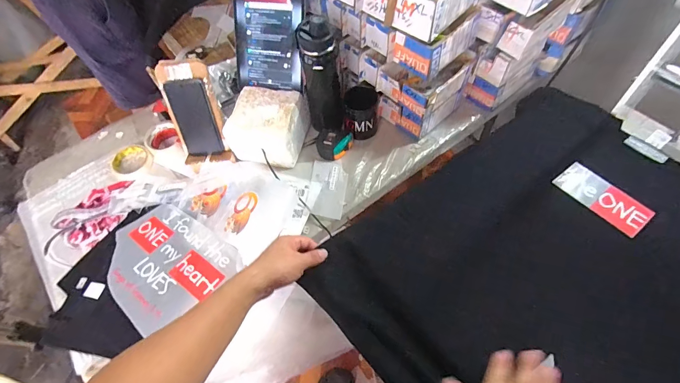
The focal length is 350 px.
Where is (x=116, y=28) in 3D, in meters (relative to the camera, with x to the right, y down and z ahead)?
(-0.761, -0.556, 1.211)

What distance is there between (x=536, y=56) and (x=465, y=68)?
0.716 ft

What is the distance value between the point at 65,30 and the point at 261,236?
3.436 ft

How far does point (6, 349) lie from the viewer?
1.48m

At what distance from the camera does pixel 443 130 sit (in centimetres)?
87.0

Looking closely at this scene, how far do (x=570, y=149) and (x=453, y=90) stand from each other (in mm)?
269

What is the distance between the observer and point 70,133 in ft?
7.67

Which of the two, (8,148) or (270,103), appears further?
(8,148)

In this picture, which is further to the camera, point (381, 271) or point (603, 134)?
point (603, 134)

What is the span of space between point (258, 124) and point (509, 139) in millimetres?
502

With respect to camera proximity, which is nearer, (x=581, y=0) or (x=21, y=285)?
(x=581, y=0)

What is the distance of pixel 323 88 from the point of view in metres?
0.78

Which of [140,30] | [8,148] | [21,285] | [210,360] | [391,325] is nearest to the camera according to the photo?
[210,360]

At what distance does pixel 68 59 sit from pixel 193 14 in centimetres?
153.0

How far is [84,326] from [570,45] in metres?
1.23

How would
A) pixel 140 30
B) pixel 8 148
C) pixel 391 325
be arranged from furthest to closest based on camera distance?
1. pixel 8 148
2. pixel 140 30
3. pixel 391 325

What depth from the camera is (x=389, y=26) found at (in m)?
0.69

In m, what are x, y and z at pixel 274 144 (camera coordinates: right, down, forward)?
(-0.145, -0.103, 0.782)

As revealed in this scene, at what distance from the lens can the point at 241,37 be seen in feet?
2.65

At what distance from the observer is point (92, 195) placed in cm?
85.4

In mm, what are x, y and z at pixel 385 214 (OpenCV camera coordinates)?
(75, 39, 589)

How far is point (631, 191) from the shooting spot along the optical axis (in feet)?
1.94

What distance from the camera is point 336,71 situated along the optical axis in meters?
0.76
